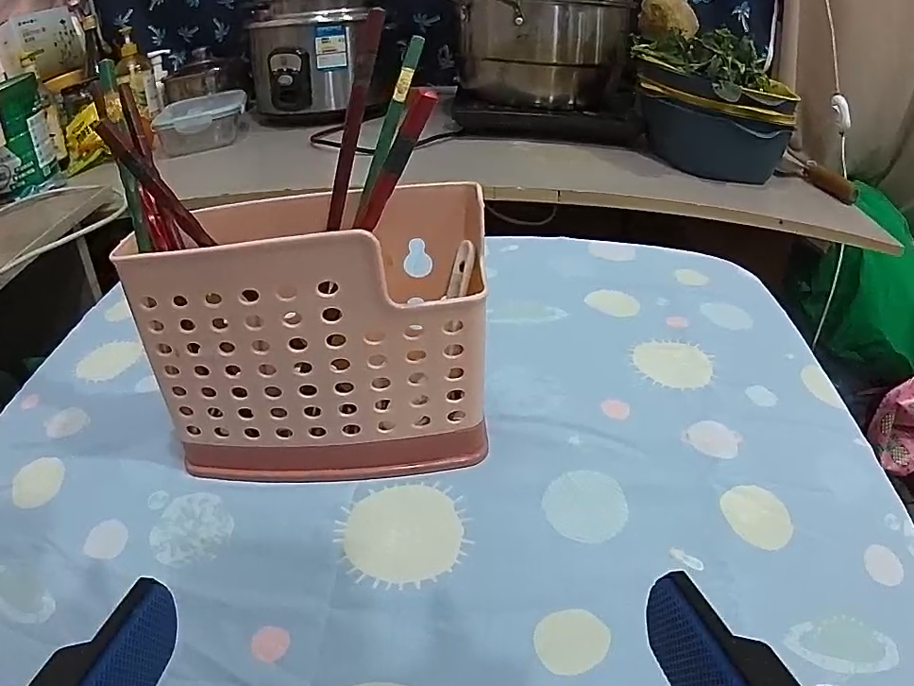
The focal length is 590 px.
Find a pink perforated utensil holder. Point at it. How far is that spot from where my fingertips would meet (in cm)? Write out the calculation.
Where the fingertips would meet: pixel (417, 583), depth: about 12.9 cm
Pink perforated utensil holder: pixel (306, 351), depth: about 28.2 cm
Forward = object depth - fingertip depth = 28.2 - 12.9 = 15.3 cm
Right of the fingertips: about -5.3 cm
Down from the fingertips: about -7.1 cm
Straight-line distance = sqrt(forward^2 + right^2 + down^2) = sqrt(15.3^2 + (-5.3)^2 + (-7.1)^2) = 17.7 cm
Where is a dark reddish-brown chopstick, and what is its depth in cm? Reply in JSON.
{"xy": [421, 99], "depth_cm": 19.3}
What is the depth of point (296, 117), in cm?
84.9
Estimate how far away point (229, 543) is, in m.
0.30
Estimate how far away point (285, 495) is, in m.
0.33
